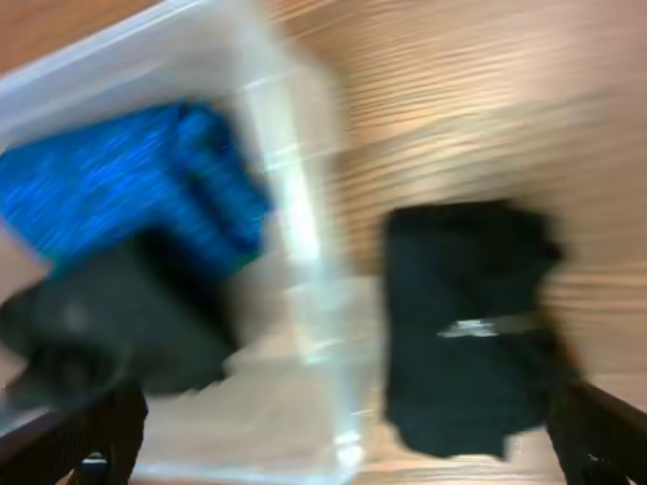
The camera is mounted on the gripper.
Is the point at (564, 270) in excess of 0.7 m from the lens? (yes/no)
No.

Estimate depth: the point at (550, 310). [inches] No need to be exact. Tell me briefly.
The point at (550, 310) is at a depth of 12 in.

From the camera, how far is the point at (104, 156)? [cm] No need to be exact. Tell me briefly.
The camera sees the point at (104, 156) at a depth of 34 cm.

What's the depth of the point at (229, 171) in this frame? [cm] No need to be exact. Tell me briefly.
The range from the camera to the point at (229, 171) is 35 cm.

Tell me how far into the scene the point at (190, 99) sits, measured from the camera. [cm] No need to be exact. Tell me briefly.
In camera coordinates, the point at (190, 99) has a depth of 37 cm.

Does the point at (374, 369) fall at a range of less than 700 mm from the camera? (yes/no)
Yes.

